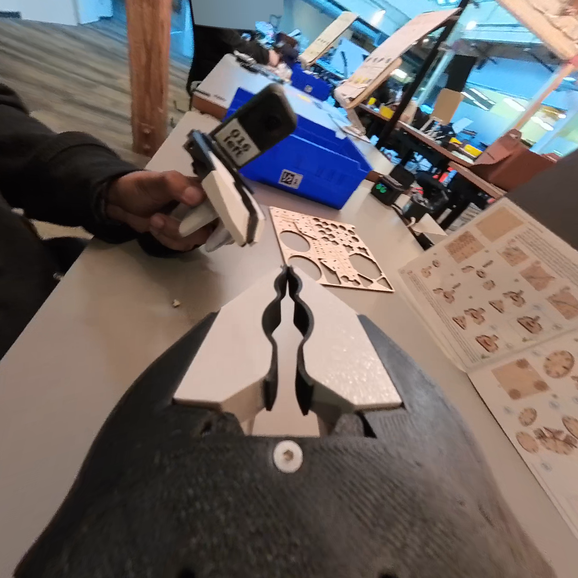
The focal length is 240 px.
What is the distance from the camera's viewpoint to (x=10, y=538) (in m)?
0.116

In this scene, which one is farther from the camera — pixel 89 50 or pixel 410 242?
pixel 89 50

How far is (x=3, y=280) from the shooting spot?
182mm

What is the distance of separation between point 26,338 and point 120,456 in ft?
0.624

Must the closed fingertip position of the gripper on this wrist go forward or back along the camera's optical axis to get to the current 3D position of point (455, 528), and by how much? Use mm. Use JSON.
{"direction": "back", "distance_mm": 112}

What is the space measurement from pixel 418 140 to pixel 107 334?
323.2 centimetres

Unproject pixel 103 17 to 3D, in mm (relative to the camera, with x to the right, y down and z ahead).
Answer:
(-3020, -4421, 3946)

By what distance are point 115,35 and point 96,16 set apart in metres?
0.449

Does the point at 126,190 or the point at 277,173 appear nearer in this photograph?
the point at 126,190

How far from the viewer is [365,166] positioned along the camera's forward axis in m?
0.494

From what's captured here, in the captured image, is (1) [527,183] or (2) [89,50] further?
(2) [89,50]

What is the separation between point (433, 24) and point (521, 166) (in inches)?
54.76

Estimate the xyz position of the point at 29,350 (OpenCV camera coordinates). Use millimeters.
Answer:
(-180, 42, 168)

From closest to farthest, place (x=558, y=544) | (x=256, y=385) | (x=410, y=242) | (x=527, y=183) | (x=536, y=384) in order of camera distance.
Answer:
(x=256, y=385), (x=558, y=544), (x=536, y=384), (x=527, y=183), (x=410, y=242)

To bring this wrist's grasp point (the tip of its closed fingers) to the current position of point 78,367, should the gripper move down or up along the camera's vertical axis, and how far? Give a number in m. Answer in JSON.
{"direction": "down", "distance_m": 0.070}

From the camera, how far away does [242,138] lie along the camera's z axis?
25.2 centimetres

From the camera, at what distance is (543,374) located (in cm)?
26.8

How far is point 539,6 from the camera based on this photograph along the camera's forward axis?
14.132 ft

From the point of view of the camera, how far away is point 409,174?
673 mm

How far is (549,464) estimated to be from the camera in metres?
0.245

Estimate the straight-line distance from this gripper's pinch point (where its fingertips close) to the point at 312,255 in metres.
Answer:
0.226

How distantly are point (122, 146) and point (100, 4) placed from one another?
4377 millimetres

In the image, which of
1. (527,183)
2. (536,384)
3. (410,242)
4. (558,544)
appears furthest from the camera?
(410,242)

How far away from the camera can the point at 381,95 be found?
4.024 metres

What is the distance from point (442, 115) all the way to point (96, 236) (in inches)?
119.84

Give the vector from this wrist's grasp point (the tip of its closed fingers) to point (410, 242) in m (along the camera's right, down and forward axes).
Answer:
(0.285, -0.094, 0.415)

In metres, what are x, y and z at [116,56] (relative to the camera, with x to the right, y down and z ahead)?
(-2.185, -2.934, 3.064)
